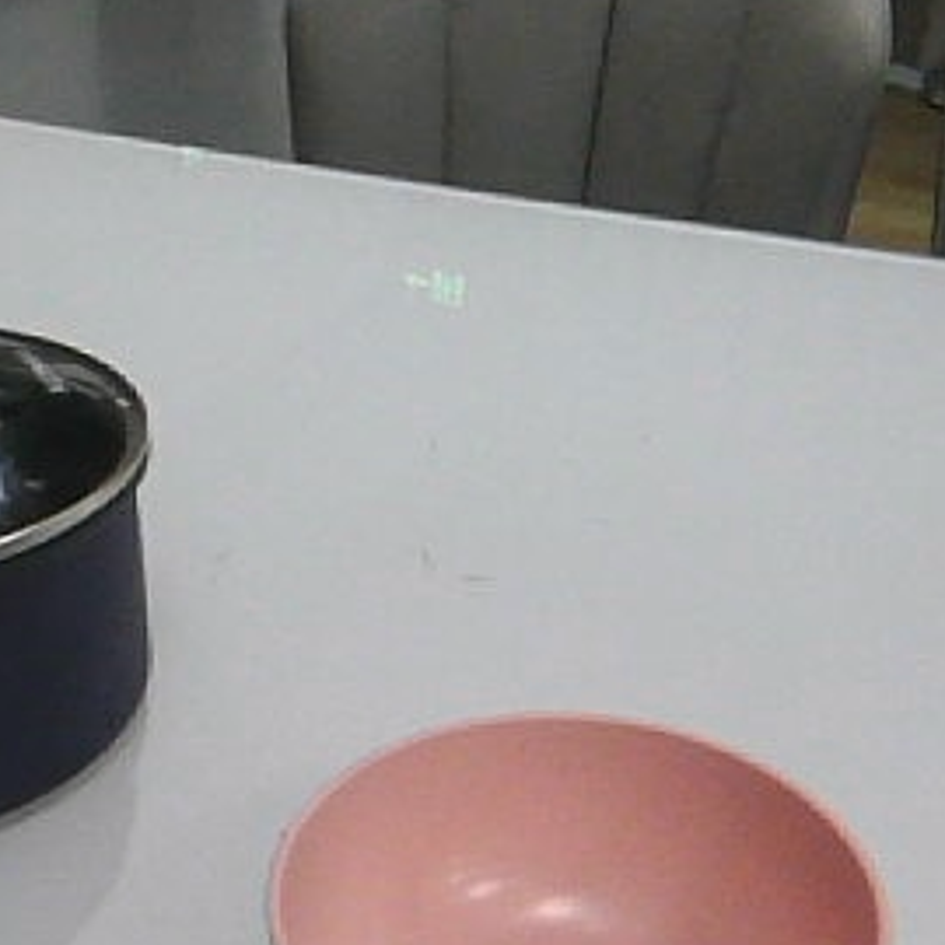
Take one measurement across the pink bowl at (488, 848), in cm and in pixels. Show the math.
Real span ≈ 13.3 cm
Opposite edges: (276, 876), (885, 939)
Span in pixels = √((885 - 276)² + (939 - 876)²) = 612 px
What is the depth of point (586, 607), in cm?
58.8
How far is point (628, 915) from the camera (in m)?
0.432
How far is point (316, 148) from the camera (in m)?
1.414
